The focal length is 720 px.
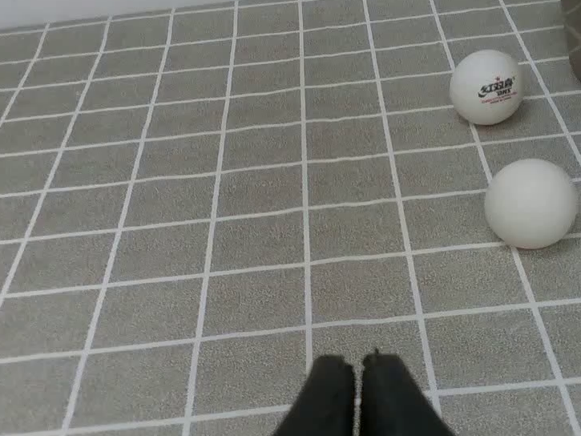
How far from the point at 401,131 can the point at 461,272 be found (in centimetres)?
11.4

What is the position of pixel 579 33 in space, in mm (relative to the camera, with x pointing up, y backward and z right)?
(101, -387, 158)

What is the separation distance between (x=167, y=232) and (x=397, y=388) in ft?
0.911

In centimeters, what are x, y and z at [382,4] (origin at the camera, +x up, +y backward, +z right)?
(15.5, -52.5, 6.7)

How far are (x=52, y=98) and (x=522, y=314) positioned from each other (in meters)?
0.332

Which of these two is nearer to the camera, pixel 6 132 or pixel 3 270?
pixel 3 270

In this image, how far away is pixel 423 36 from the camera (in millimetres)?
483

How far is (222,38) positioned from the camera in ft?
1.697

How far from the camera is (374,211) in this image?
35.7 centimetres

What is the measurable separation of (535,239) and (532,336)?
0.049m

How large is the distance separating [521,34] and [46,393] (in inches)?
14.02

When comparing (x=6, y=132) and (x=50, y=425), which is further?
(x=6, y=132)

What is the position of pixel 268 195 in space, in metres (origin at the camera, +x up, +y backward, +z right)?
(0.011, -0.378, -0.012)

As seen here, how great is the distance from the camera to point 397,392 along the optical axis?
0.325 feet

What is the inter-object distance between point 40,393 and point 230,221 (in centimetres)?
11.9

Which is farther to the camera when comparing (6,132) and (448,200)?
(6,132)

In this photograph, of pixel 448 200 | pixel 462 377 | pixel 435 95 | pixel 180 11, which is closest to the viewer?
pixel 462 377

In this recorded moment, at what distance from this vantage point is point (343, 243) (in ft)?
1.126

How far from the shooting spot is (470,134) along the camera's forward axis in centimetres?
39.6

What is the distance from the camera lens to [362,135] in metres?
0.407

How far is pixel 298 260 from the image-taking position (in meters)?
0.339

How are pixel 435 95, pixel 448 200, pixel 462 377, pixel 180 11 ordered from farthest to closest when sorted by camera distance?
pixel 180 11 > pixel 435 95 > pixel 448 200 > pixel 462 377

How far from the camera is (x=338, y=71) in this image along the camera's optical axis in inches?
18.24
